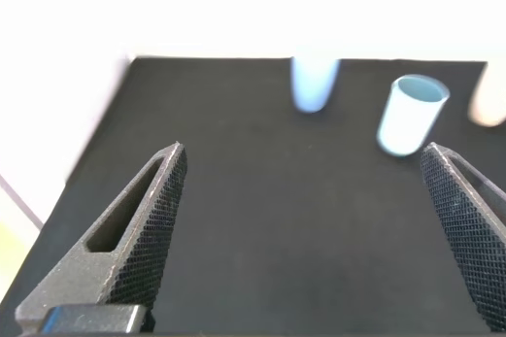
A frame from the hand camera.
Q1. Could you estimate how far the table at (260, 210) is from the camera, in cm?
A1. 39.4 cm

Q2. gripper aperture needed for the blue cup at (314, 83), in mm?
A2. 69 mm

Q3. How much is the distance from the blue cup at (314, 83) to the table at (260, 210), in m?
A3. 0.232 m

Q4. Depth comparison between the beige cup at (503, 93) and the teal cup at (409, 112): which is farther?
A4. the beige cup

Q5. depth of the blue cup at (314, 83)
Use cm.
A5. 50.1 cm

